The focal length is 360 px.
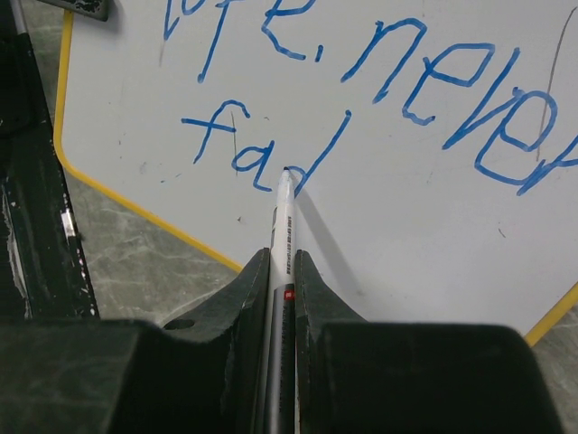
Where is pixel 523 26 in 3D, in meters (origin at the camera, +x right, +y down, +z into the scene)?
(0.082, -0.068, 0.127)

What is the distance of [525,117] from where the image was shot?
135mm

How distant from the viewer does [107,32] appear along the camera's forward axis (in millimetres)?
187

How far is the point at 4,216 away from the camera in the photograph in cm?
36.9

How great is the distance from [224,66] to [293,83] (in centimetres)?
3.6

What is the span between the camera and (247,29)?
0.530 feet

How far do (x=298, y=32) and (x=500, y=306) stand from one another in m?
0.152

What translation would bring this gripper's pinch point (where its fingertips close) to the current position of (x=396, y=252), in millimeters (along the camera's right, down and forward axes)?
(53, -1, 20)

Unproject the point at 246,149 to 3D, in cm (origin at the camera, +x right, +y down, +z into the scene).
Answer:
(-2.6, -3.3, 18.1)

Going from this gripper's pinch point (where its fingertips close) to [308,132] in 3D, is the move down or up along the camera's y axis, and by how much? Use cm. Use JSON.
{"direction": "up", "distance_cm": 5.7}

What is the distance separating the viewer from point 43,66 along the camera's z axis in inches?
15.70

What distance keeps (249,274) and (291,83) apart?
0.093 m

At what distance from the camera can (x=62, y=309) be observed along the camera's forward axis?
35.0 centimetres

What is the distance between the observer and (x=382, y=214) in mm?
166

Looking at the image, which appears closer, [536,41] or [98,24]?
[536,41]

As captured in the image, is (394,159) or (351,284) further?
(351,284)

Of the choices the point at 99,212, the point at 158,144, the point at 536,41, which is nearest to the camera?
the point at 536,41

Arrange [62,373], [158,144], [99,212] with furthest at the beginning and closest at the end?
[99,212] > [158,144] > [62,373]

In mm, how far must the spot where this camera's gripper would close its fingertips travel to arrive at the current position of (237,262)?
64

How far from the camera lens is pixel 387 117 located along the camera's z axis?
153 millimetres

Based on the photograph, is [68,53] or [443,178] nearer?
[443,178]

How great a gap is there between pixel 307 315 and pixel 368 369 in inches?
2.10

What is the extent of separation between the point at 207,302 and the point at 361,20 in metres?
0.125

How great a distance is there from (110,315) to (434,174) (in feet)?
1.088

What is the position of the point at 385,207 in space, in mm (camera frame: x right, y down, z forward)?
(41, -4, 165)

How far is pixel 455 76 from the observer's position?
0.456 ft

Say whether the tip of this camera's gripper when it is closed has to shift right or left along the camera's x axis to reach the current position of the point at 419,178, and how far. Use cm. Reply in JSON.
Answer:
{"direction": "right", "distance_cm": 5.9}
